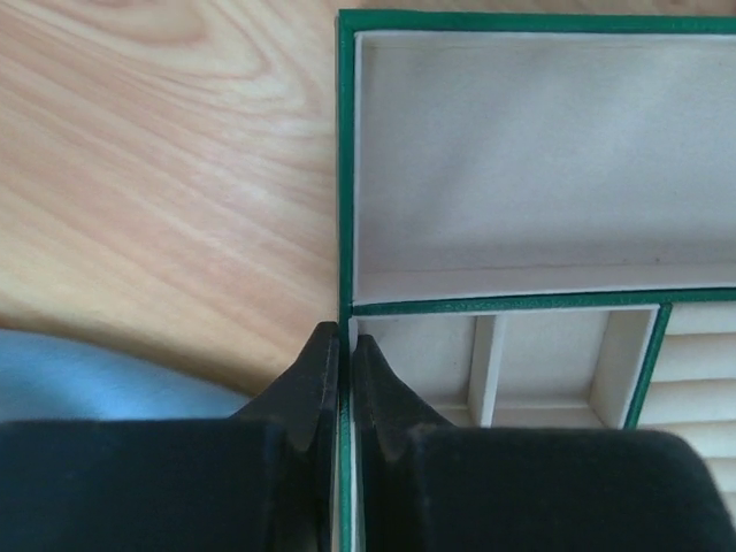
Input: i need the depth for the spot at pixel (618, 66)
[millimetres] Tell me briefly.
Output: From where the picture was taken, the spot at pixel (618, 66) is about 132 mm away.
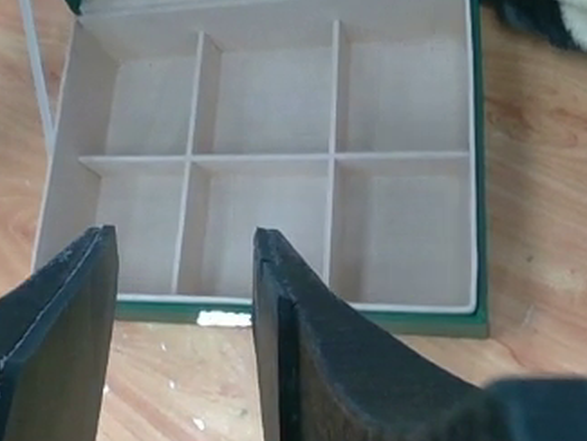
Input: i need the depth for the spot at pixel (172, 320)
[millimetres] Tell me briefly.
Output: From where the picture was taken, the spot at pixel (172, 320) is about 420 mm away.
